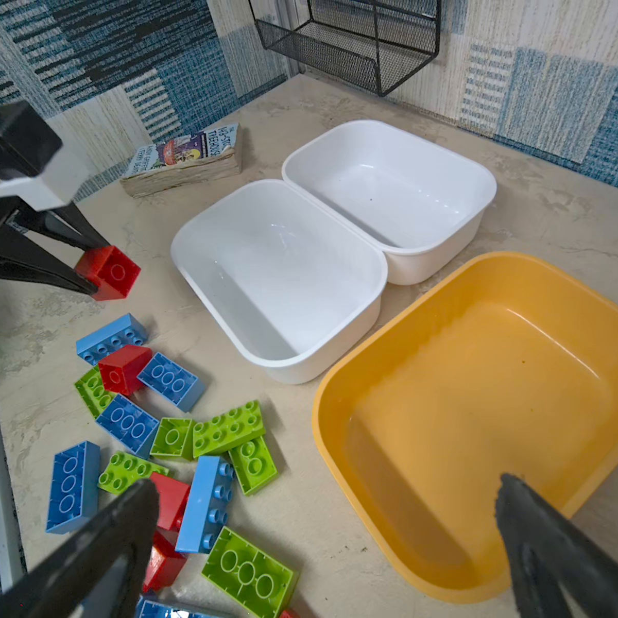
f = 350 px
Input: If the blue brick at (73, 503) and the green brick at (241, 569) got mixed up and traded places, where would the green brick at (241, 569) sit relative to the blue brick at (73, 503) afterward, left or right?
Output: Left.
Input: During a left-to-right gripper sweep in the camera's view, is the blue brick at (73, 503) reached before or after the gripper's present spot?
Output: Before.
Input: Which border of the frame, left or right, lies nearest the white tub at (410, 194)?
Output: Right.
